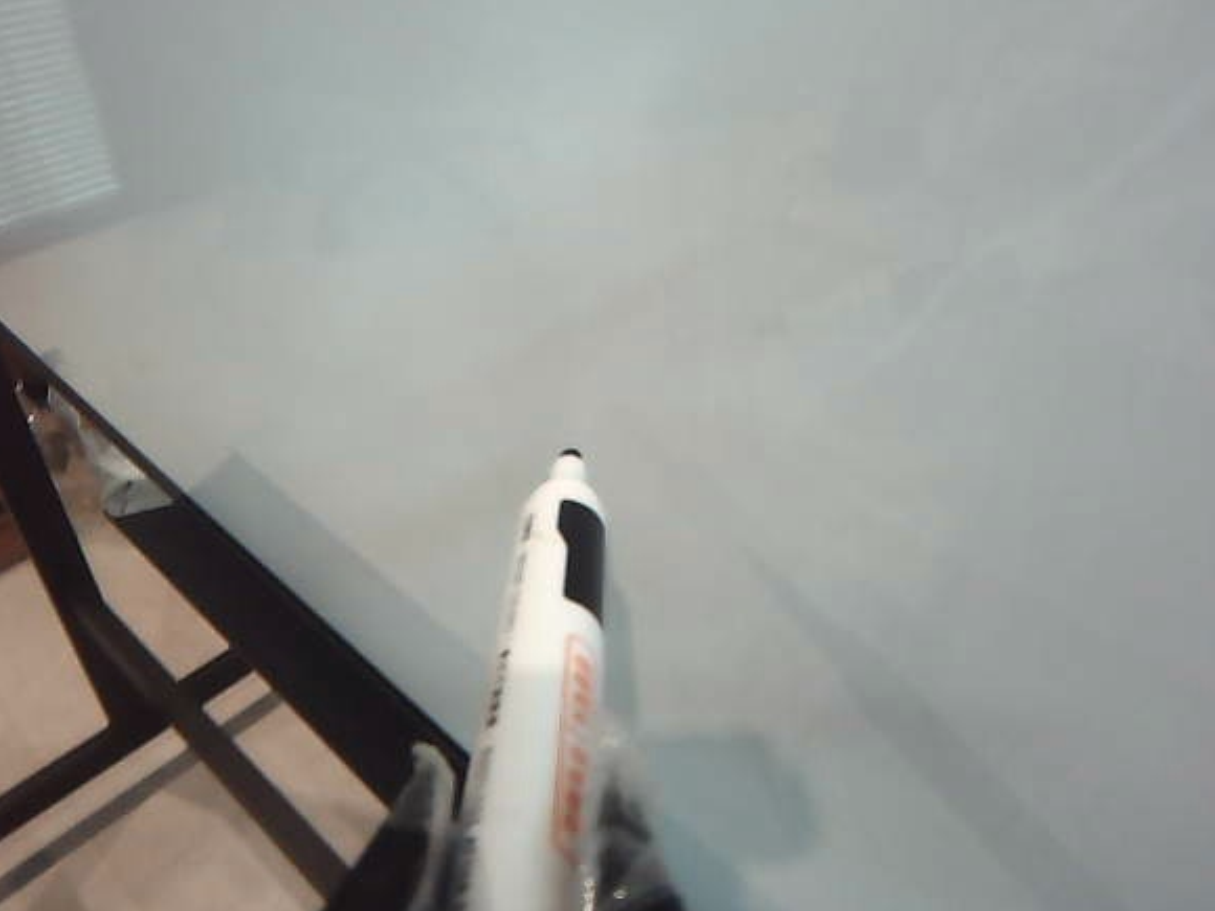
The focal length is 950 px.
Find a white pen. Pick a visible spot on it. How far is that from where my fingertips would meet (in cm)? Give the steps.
Where the fingertips would meet: at (520, 780), depth ≈ 9.6 cm
White pen: at (528, 778), depth ≈ 9.8 cm
Ahead = object depth - fingertip depth = 9.8 - 9.6 = 0.2 cm
Right of the fingertips ≈ 0.1 cm
Down from the fingertips ≈ 0.1 cm
Distance = √(ahead² + right² + down²) = √(0.2² + 0.1² + 0.1²) = 0.2 cm
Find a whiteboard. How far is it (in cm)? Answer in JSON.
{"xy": [851, 225], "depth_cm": 16.7}
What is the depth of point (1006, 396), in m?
0.16
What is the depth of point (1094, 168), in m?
0.14
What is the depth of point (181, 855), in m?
1.08
